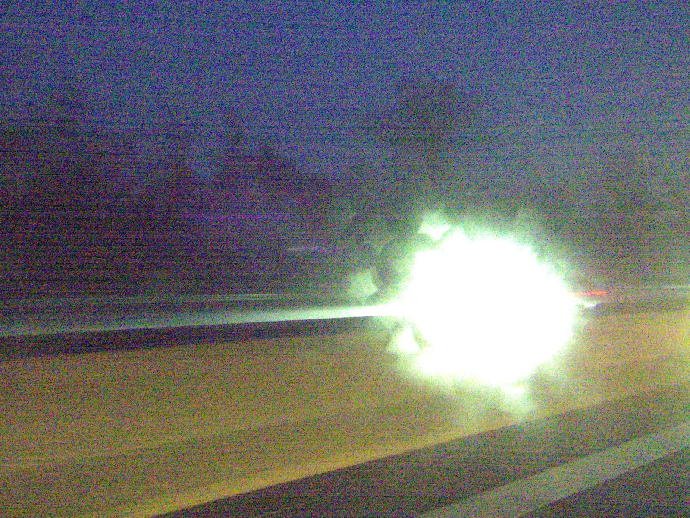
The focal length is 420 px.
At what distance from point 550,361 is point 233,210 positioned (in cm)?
5238

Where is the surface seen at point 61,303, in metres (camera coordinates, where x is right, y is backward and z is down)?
(-11.64, -18.23, 1.76)

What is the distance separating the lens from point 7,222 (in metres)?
59.9

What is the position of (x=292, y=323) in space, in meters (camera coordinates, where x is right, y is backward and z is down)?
(-0.54, -4.49, 0.65)

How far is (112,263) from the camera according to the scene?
47798mm

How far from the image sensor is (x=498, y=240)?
130 feet

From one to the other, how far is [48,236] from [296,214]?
28466 millimetres

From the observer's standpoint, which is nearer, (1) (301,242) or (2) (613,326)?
(2) (613,326)

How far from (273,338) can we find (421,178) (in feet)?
139

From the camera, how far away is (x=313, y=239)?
6117 centimetres

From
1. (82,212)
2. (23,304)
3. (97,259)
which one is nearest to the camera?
(23,304)

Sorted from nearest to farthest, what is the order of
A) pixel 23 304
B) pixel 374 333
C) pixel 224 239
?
pixel 374 333, pixel 23 304, pixel 224 239

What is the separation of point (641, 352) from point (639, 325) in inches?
13.9

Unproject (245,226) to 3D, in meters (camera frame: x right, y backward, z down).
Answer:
(-12.74, -55.76, -3.99)

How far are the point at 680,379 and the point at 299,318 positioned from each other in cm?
507

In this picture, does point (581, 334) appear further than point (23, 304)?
No

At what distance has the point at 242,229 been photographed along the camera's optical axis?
55.5 m

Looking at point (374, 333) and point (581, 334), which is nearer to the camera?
point (374, 333)

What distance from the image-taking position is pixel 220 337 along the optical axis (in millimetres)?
3207

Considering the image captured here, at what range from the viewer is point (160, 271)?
29.5 meters

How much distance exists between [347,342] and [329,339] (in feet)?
0.53

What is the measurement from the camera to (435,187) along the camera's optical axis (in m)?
43.5

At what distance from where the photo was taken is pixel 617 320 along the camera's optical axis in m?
5.22
